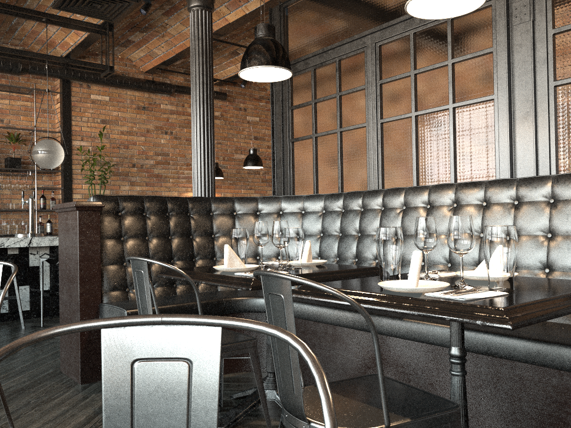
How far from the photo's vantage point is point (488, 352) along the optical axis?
7.32 feet

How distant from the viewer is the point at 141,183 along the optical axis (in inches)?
330

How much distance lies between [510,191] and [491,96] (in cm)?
84

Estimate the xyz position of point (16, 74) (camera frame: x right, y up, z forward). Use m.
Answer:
(-3.65, 1.90, 7.10)

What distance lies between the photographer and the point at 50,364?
3759mm

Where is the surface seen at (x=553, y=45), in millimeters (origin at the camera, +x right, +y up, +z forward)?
(1548, 973, 3035)

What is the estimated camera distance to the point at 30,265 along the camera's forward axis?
18.7 ft

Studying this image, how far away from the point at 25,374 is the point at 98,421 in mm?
1203

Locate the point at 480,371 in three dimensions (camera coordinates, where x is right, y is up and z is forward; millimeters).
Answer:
(856, -693, 2292)

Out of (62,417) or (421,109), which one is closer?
(62,417)

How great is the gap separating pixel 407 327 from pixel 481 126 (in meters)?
1.55

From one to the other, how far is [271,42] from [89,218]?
1616mm

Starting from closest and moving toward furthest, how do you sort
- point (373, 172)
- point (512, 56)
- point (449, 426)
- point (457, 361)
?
point (449, 426) < point (457, 361) < point (512, 56) < point (373, 172)

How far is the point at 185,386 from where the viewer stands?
0.73 m

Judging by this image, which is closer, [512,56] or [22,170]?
[512,56]

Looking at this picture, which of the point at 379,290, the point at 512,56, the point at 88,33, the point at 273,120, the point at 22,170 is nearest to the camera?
the point at 379,290

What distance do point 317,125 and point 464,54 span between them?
4.84 ft

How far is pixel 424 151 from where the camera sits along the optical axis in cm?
374

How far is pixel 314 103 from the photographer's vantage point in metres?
4.63

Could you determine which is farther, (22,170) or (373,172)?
(22,170)

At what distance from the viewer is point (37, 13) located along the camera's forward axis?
5.89 metres

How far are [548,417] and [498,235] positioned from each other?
0.93 meters

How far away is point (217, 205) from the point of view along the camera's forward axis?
402cm
